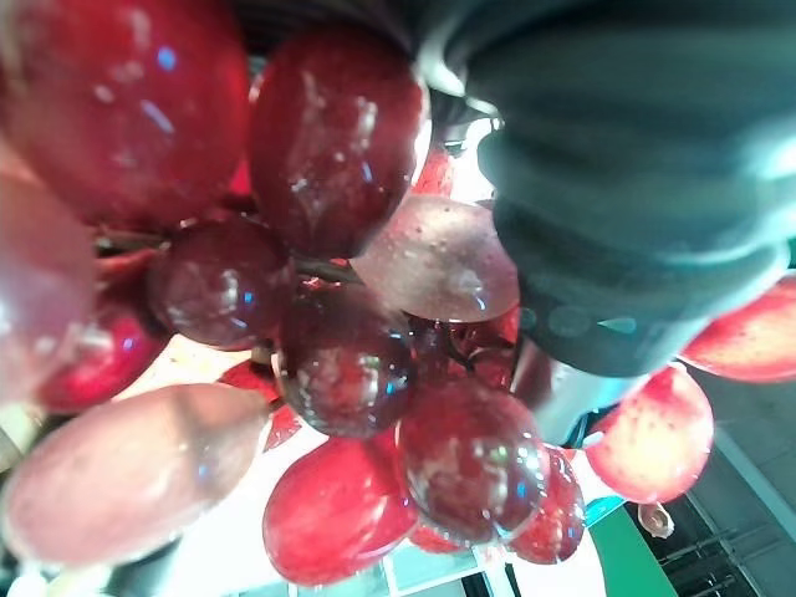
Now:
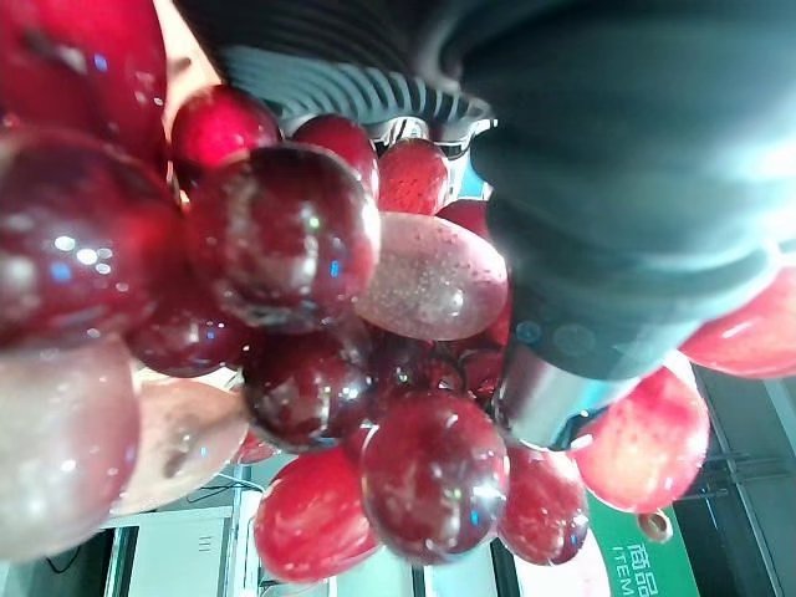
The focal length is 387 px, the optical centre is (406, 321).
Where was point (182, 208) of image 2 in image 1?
moved
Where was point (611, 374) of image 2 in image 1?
on the gripper
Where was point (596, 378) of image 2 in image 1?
on the gripper
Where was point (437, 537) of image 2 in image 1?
moved
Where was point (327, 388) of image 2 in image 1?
moved
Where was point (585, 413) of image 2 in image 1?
on the gripper
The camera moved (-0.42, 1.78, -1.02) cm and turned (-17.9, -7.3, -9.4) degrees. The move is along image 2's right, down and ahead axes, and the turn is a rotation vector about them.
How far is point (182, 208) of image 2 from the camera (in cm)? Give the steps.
Same point in image 1: it moved, so can't triangulate
Depth by eye: about 6.4 cm
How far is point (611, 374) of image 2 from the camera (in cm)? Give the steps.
Same point in image 1: it moves with the camera, so can't triangulate
Depth by eye: about 6.6 cm
